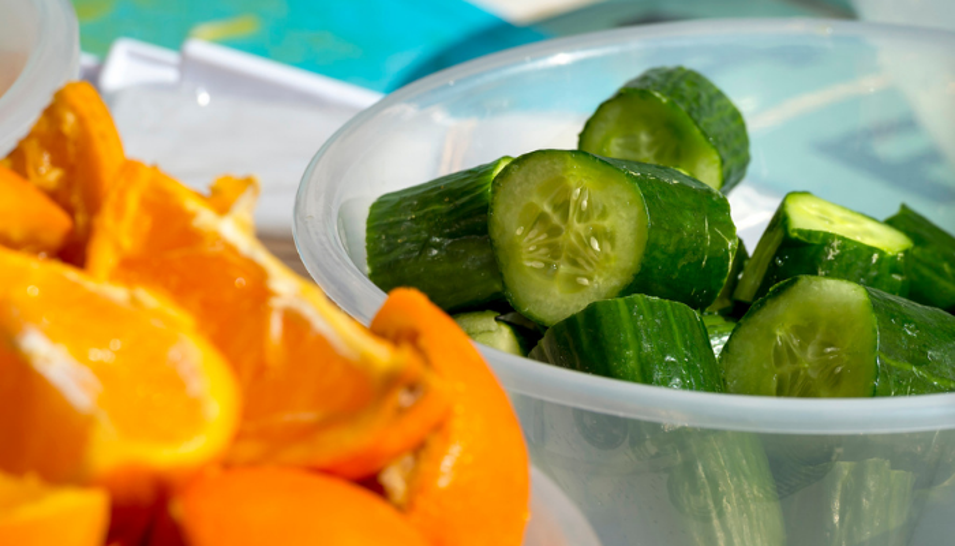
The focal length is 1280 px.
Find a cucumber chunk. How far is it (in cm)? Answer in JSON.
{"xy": [606, 232], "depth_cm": 31.0}
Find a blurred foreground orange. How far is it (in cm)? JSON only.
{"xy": [265, 328], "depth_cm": 21.0}
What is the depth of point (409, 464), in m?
0.209
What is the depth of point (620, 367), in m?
0.289
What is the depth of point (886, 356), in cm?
29.0
